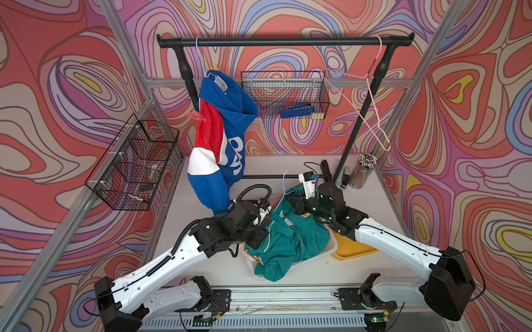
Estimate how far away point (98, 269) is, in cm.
66.5
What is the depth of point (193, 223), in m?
0.501
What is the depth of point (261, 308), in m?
0.740
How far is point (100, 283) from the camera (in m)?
0.407
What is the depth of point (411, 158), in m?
0.940
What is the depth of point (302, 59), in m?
0.868
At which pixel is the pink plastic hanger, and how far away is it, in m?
(353, 87), 0.967 m
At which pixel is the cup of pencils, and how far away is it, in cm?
(366, 162), 94.5 cm
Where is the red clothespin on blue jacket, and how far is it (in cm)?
(198, 116), 53.9 cm
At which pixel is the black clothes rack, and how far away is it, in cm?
(180, 43), 52.4 cm
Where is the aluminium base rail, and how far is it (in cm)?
(231, 309), 74.3 cm
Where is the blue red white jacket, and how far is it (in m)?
(213, 166), 0.574 m
